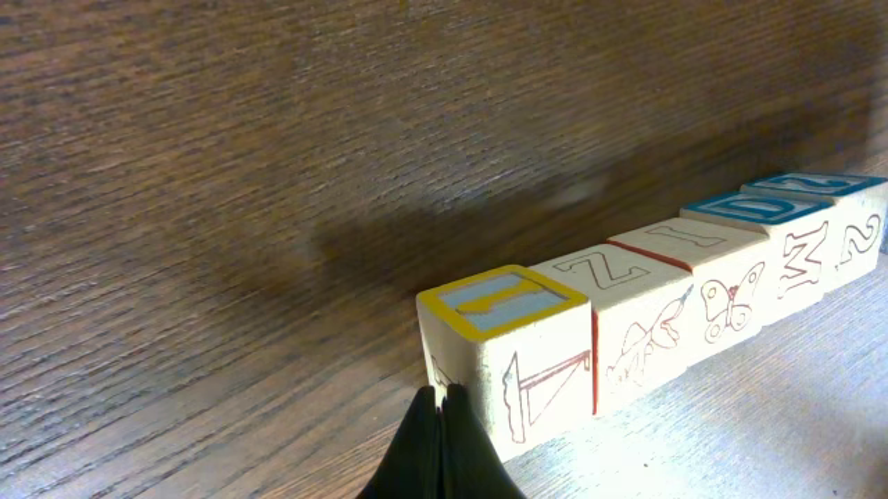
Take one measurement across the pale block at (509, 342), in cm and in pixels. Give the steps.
True span ~ 4.0 cm
Edges: (487, 271), (540, 442)
Span in the image = sqrt((540 - 487)**2 + (442 - 271)**2) = 179 px
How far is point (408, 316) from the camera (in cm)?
11.2
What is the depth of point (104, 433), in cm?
9.0
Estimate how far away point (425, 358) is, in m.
0.12
